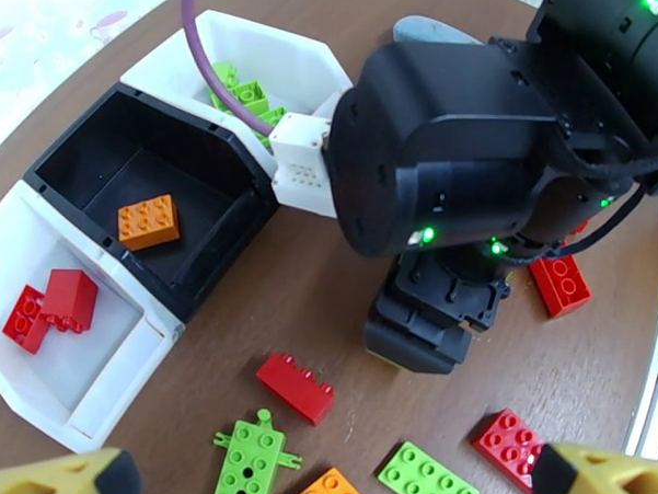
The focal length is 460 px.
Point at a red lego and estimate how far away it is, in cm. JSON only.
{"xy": [293, 385], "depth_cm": 28.0}
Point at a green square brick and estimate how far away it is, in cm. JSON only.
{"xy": [413, 474], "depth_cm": 27.0}
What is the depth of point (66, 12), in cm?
44.9
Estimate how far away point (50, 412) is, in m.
0.26
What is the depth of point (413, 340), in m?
0.25
